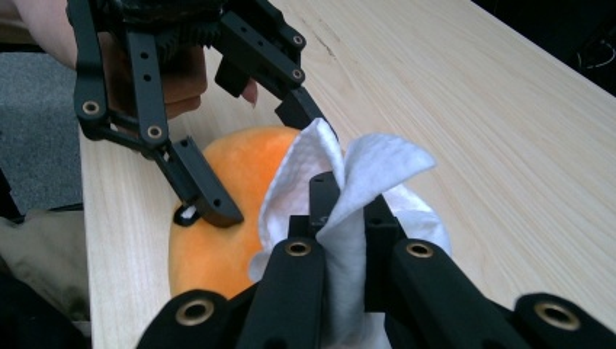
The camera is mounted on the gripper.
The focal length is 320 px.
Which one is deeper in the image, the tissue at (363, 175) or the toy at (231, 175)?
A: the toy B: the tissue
A
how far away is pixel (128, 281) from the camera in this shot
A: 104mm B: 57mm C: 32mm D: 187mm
D
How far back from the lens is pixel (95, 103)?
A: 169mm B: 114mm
B
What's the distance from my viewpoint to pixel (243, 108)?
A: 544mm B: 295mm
B
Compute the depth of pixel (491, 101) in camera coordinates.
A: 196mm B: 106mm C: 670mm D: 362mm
D
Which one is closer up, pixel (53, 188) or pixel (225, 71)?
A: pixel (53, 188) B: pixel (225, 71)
B
